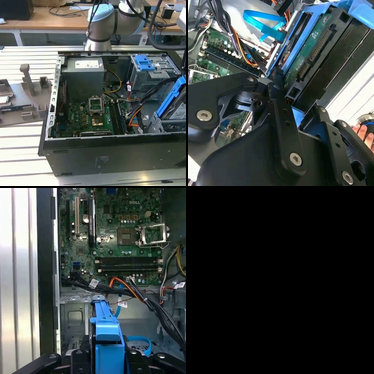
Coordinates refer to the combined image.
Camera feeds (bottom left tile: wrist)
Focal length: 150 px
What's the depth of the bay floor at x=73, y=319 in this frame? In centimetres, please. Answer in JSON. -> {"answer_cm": 37.7}
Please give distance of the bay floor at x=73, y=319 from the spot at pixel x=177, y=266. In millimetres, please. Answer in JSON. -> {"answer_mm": 278}
